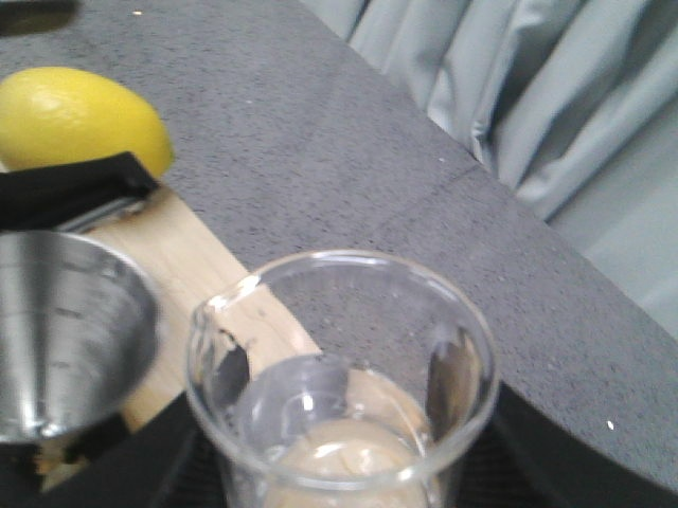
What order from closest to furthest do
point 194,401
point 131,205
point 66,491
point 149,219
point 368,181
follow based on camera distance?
point 66,491 < point 194,401 < point 131,205 < point 149,219 < point 368,181

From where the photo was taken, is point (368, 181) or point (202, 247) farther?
point (368, 181)

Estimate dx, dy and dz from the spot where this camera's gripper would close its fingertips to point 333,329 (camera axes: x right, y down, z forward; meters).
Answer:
(-0.003, -0.013, -0.006)

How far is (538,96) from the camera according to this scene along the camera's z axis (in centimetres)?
46.6

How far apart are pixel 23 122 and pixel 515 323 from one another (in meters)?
0.340

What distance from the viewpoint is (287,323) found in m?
0.108

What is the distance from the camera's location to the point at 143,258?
27.1cm

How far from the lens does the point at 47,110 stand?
22.8cm

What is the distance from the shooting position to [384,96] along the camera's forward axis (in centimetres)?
53.8

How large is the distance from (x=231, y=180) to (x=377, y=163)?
0.145m

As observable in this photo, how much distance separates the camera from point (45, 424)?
4.79 inches

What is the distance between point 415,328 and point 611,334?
1.325ft

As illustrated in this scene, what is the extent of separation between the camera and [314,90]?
488mm

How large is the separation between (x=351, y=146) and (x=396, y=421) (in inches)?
14.14

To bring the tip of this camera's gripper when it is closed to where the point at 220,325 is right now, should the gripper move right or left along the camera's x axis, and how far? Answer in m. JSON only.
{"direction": "left", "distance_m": 0.024}

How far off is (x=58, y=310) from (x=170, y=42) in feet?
1.224

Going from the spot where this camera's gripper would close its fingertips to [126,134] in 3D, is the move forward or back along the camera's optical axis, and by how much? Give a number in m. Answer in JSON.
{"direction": "forward", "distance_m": 0.130}

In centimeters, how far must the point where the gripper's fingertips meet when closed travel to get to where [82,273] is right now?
6.5

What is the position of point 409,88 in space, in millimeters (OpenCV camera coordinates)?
(71, -164, 554)

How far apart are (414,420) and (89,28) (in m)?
0.412

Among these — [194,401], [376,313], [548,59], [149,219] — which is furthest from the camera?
[548,59]

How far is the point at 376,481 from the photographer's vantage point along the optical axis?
0.230ft

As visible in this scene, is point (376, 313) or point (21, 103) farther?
point (21, 103)

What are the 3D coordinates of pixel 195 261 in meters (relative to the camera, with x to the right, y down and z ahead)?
(-0.081, 0.011, 0.284)

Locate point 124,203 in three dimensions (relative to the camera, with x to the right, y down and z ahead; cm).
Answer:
(-7.9, -1.4, 18.9)

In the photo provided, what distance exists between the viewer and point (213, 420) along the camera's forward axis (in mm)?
87

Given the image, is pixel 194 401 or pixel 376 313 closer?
pixel 194 401
